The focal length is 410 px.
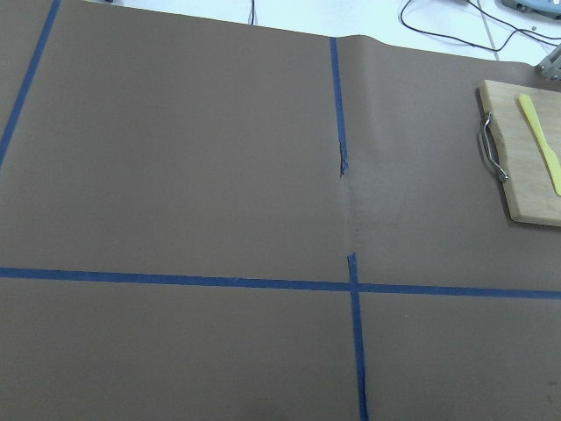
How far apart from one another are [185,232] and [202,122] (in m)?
0.15

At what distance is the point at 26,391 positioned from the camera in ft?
1.18

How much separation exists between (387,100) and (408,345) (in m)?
0.35

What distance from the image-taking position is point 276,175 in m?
0.51

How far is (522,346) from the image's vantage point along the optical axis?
46.8 cm

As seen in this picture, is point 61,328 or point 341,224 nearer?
point 61,328

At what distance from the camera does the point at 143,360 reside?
1.276 ft

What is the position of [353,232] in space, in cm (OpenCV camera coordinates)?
(8.8, 2.4, 49.2)

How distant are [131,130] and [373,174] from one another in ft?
1.02

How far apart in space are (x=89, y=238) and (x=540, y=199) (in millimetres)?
565

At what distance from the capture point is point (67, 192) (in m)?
0.45

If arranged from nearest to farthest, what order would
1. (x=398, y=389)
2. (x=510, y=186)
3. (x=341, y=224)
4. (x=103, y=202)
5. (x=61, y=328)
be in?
(x=61, y=328), (x=398, y=389), (x=103, y=202), (x=341, y=224), (x=510, y=186)

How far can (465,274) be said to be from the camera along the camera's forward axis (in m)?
0.50

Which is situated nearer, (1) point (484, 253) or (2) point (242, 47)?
(1) point (484, 253)

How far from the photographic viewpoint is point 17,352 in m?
0.37

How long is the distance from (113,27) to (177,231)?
12.62 inches

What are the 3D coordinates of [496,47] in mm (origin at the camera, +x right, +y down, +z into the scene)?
(462, -353, 870)

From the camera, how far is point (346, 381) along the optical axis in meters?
0.41

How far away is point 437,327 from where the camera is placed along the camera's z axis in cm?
45.9

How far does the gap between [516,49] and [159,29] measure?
75.2 centimetres

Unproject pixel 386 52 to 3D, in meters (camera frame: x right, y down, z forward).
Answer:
(0.165, -0.252, 0.641)

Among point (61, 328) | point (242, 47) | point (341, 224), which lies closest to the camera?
point (61, 328)
